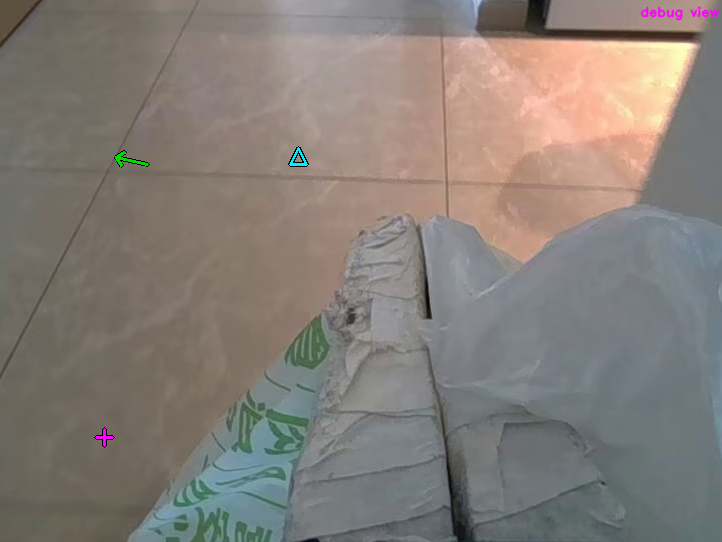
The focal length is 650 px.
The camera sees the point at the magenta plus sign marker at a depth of 0.8 m.
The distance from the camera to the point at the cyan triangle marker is 1.2 m.
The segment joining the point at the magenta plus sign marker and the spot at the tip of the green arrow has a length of 0.6 m.
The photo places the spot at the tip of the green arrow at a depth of 1.2 m.
